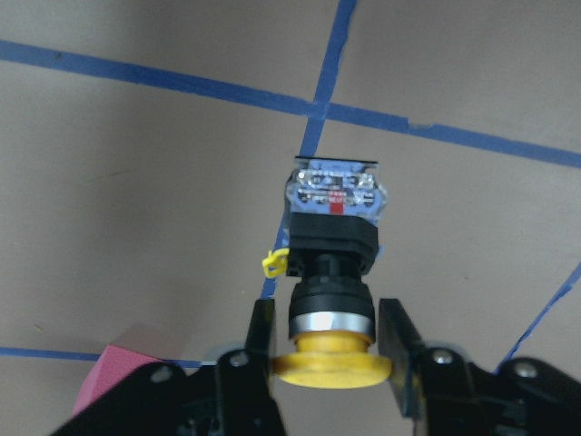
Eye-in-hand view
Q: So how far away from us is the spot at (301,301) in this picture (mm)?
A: Looks like 138 millimetres.
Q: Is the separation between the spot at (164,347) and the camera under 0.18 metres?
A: No.
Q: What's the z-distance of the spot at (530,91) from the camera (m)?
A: It's 0.247 metres away.
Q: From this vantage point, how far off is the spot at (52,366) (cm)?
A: I'd say 34.3 centimetres.
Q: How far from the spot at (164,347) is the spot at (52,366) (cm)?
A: Straight line: 9.3 centimetres.
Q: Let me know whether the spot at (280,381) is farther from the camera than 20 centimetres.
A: Yes.
